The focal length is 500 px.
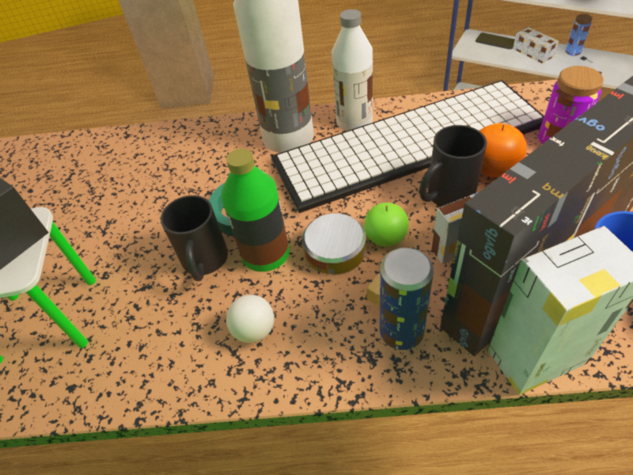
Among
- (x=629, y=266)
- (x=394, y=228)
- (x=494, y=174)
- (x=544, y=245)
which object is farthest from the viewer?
(x=494, y=174)

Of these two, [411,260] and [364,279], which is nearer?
[411,260]

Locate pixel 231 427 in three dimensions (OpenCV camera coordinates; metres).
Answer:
(-0.097, 0.217, 0.573)

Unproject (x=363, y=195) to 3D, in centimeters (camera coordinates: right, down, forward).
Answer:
(7.1, -6.2, 75.5)

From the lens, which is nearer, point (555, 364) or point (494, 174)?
point (555, 364)

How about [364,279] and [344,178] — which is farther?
[344,178]

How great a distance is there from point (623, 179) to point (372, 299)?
12.25 inches

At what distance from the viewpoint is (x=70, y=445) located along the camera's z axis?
1446 millimetres

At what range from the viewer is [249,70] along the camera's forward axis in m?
0.74

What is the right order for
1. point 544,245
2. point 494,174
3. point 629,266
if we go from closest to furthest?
point 629,266 < point 544,245 < point 494,174

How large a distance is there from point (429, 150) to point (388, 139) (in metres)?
0.07

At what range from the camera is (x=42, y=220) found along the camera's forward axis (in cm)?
58.2

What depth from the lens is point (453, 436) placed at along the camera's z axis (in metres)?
1.37

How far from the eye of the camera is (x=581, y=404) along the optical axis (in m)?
1.39

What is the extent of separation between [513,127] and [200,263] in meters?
0.48

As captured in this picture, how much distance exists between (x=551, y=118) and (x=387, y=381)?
0.47m

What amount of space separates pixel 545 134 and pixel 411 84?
1745 millimetres

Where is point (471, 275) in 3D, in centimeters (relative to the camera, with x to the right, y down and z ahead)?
(15.1, 3.7, 49.1)

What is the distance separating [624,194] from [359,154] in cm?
36.3

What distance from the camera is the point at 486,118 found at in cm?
81.8

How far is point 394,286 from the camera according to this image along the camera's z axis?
493 millimetres

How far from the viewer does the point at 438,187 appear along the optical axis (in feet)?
2.31

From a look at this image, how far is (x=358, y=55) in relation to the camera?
0.75 m
